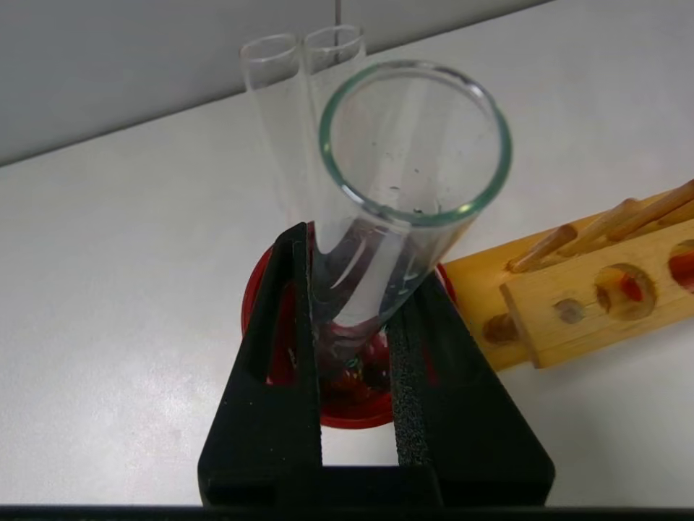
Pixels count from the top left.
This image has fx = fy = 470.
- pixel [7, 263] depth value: 11 inches.
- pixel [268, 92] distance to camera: 12 inches.
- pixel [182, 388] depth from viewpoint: 10 inches.
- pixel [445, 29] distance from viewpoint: 13 inches.
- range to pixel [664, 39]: 13 inches.
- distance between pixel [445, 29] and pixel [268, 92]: 5 inches.
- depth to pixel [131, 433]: 10 inches.
